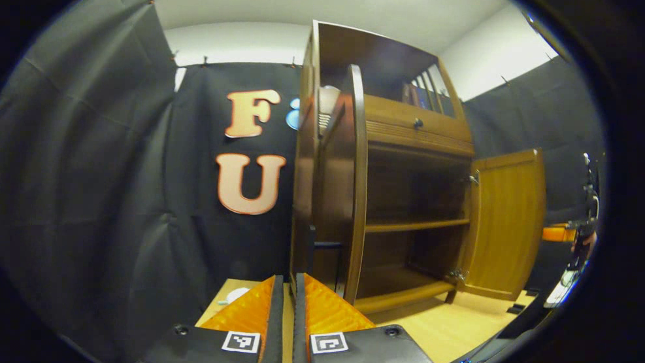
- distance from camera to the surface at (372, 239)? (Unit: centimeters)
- Depth: 89.0 cm.
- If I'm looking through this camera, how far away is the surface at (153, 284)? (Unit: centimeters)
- Maybe 59.1 cm.
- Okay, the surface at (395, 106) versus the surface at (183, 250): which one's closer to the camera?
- The surface at (395, 106) is closer.
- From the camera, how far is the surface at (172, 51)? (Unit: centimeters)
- The surface at (172, 51) sits about 74.7 cm away.
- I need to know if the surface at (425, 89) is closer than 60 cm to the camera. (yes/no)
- no
